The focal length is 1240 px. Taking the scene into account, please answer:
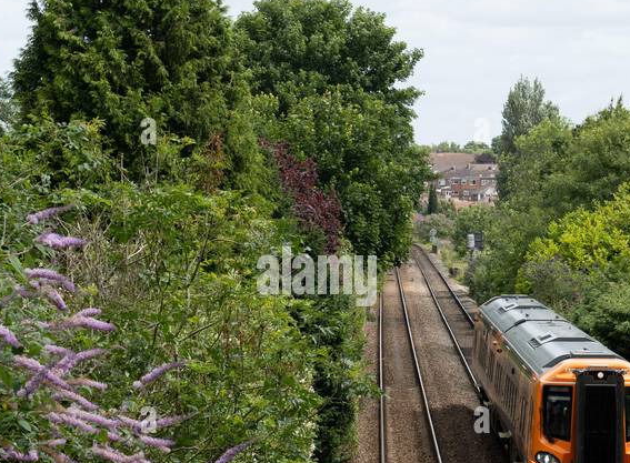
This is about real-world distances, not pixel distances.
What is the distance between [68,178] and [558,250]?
25.9 metres

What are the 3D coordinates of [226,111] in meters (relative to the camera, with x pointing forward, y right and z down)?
(25.39, -1.80, -2.41)

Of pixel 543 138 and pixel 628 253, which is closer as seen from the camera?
pixel 628 253

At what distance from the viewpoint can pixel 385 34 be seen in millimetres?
56193

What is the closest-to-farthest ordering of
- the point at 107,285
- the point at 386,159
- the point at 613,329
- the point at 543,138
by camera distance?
the point at 107,285, the point at 613,329, the point at 386,159, the point at 543,138

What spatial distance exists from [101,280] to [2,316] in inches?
227

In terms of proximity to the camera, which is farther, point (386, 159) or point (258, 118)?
point (386, 159)

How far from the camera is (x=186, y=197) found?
12245mm

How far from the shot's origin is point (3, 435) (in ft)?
19.5

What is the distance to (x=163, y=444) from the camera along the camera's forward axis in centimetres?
682

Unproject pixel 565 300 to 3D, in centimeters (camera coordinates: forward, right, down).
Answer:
(3832, 772, 213)

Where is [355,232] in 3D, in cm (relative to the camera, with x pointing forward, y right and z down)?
(4222, 136, 5)

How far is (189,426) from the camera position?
433 inches

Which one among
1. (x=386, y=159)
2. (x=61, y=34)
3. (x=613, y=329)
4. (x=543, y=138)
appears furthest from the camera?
(x=543, y=138)

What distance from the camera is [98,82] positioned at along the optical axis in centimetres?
2312

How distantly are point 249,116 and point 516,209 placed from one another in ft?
109

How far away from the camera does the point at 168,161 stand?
2039cm

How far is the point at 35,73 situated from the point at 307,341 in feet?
37.7

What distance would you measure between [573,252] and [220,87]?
1978 centimetres

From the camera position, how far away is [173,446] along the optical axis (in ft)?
32.5

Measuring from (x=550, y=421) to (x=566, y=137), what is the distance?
39728 millimetres

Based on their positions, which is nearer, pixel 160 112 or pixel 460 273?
pixel 160 112

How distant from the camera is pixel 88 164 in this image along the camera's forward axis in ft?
38.3
